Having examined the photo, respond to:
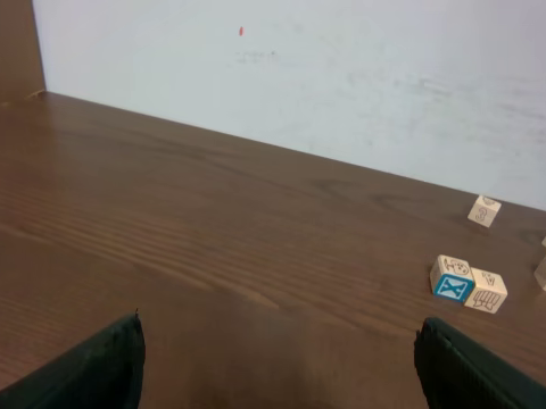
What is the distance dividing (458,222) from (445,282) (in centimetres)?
18.1

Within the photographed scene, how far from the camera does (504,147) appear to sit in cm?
54.4

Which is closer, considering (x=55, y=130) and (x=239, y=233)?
(x=239, y=233)

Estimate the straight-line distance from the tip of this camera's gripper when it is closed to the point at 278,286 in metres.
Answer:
0.255

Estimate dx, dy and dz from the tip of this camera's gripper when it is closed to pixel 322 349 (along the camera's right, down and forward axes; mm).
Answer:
(38, 82, 198)

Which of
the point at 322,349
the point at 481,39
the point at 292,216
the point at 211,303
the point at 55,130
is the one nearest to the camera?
the point at 322,349

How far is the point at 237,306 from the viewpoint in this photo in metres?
0.319

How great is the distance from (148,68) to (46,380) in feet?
2.083

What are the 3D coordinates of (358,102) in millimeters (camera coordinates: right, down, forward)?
(132, -156, 565)

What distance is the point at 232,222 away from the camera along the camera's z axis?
1.389ft

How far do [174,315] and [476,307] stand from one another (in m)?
0.286

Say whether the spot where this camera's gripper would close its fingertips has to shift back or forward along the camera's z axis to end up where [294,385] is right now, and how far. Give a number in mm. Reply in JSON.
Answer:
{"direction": "forward", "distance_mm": 168}

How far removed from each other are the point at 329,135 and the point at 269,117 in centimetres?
10.3

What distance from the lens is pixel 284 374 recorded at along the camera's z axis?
0.270 metres

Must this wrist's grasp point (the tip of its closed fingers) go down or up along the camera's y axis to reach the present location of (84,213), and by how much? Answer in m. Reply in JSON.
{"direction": "up", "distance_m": 0.025}

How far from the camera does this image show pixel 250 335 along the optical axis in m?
0.294

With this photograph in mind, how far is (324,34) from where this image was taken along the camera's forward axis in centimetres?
53.2

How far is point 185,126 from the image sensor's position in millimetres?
639

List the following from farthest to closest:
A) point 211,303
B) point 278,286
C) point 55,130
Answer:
point 55,130, point 278,286, point 211,303

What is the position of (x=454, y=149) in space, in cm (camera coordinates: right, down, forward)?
(28.1, -8.5, 56.3)

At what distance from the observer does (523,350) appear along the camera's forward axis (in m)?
0.323

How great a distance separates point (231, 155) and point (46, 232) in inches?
11.04

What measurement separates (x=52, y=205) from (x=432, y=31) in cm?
52.3

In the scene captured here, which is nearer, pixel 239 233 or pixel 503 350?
pixel 503 350

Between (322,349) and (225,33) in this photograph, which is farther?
(225,33)

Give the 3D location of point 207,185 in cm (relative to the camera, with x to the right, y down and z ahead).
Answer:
(-8.5, -2.4, 48.3)

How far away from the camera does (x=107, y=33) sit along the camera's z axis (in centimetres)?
60.6
